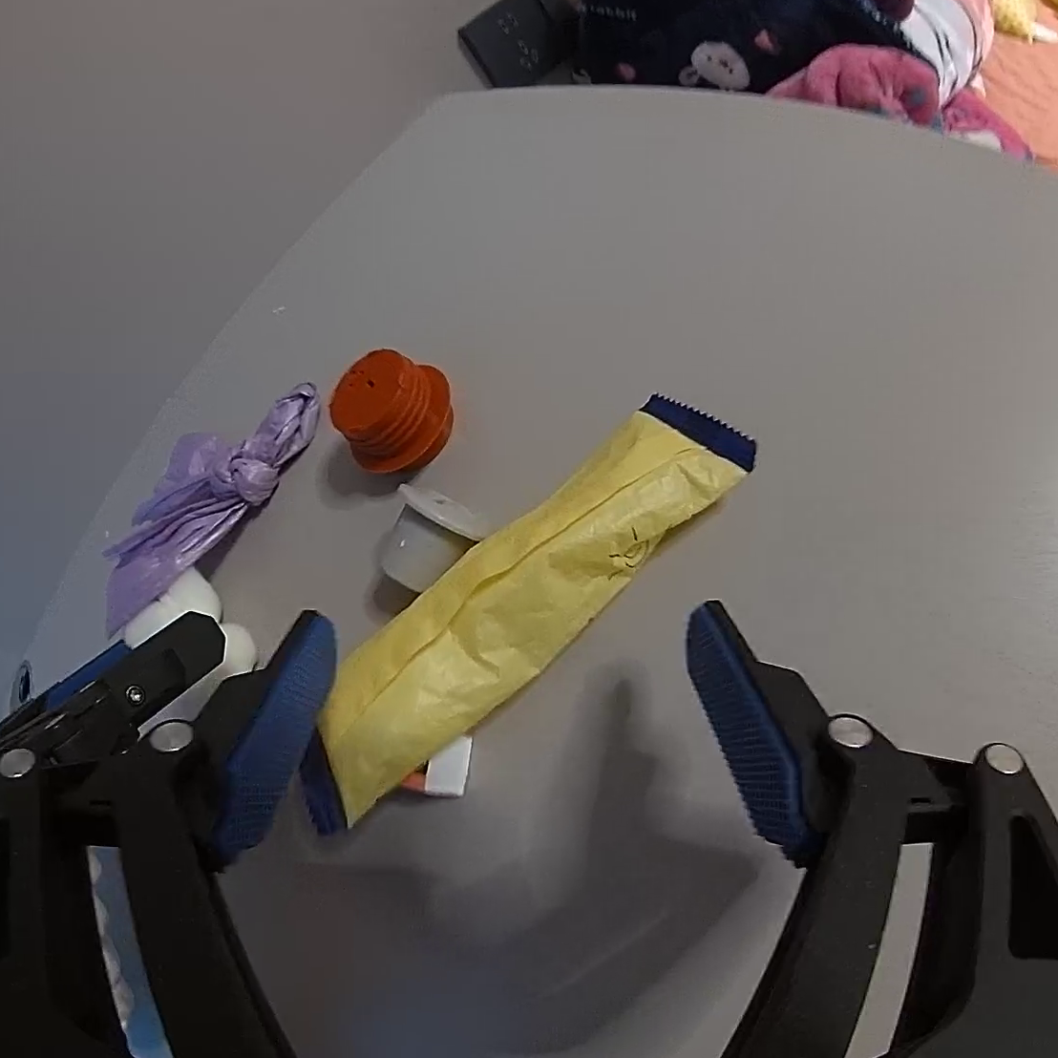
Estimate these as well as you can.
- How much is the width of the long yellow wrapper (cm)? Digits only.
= 3.6
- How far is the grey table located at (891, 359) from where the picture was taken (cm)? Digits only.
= 14.7
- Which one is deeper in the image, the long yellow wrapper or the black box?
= black box
